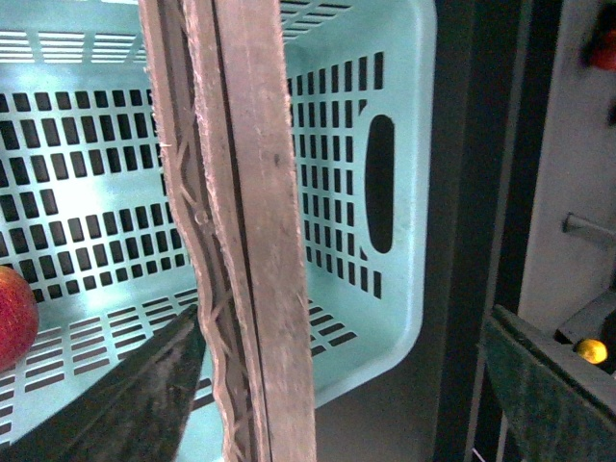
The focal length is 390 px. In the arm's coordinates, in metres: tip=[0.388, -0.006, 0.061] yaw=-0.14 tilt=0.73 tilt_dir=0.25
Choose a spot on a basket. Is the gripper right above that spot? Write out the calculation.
Basket: at (89, 233)
Where the gripper would land: (91, 185)
Gap right in the image ≈ -0.006 m
Gap up in the image ≈ -0.040 m
Image right, in the arm's axes = (cos(yaw), sin(yaw)) = (cos(-0.14), sin(-0.14)) = (0.990, -0.140)
Image up, in the arm's axes = (-sin(yaw), cos(yaw)) = (0.140, 0.990)
Move = gap right × image right + gap up × image up = -0.006 × (0.990, -0.140) + (-0.040) × (0.140, 0.990) = (-0.012, -0.039) m
New position = tip + move = (0.388, -0.006) + (-0.012, -0.039) = (0.376, -0.045) m
Length of the move = √((-0.012)² + (-0.039)²) = 0.041 m
Lined up (within 0.02 m)? 0.041 ≥ 0.02, so no
